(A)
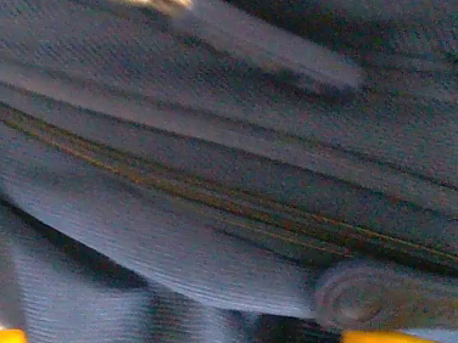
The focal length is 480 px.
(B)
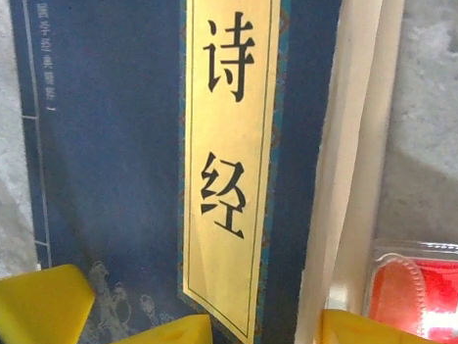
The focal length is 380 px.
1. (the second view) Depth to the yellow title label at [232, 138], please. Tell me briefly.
The estimated depth of the yellow title label at [232, 138] from the camera is 88 mm.
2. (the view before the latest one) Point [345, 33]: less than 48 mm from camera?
no
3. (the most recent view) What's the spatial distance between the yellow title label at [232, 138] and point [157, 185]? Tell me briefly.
Measured point to point, the yellow title label at [232, 138] and point [157, 185] are 32 mm apart.
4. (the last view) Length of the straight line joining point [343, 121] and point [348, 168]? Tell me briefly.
Taking depth into account, point [343, 121] and point [348, 168] are 11 mm apart.
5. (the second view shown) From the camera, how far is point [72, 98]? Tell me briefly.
The depth of point [72, 98] is 128 mm.
